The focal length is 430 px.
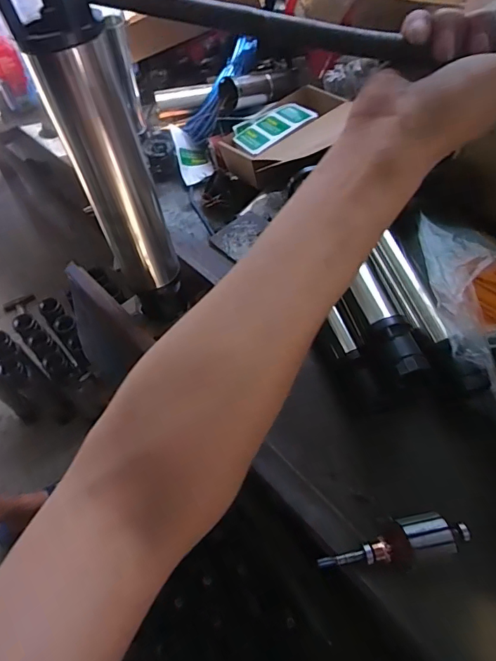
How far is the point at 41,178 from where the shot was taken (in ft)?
6.239

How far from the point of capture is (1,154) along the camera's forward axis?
1931 millimetres

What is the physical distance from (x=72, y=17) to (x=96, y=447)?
281 mm

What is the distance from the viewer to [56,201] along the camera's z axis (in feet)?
6.049

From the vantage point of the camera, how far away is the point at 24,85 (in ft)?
4.036

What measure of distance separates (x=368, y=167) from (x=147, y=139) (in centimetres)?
93.7

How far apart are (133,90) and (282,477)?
1.028 m

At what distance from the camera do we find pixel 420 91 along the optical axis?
0.241 m

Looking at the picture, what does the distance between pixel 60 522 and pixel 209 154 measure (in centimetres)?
99.0

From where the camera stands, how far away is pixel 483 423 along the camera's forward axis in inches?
23.67

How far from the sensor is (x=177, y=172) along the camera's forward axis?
3.455ft

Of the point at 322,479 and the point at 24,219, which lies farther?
the point at 24,219

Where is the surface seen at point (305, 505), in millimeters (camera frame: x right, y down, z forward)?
(73, 223, 544)

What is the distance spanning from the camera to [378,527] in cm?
52.6

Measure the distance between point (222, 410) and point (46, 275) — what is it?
169.4cm

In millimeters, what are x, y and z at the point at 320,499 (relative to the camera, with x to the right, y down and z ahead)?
(93, 216, 548)

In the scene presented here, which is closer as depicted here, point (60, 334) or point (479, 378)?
point (479, 378)

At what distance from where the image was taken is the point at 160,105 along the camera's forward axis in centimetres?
109.7

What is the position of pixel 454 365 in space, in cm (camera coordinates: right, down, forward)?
(27.6, 4.7, 57.2)

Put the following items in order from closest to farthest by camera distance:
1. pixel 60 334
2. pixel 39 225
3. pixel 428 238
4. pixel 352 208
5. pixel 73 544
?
pixel 73 544
pixel 352 208
pixel 428 238
pixel 60 334
pixel 39 225

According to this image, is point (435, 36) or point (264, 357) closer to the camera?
point (264, 357)

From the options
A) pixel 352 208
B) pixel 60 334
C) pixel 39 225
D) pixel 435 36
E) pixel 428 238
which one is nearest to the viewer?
pixel 352 208

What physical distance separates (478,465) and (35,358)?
101.0 cm
